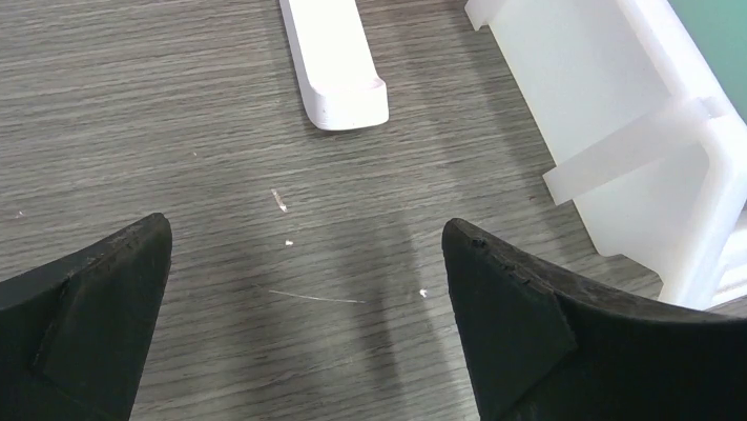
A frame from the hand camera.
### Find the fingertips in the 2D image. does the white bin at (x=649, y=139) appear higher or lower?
Higher.

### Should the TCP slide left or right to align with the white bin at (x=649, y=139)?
Right.

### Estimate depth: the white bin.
138 millimeters.

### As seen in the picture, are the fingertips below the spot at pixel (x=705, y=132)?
Yes.

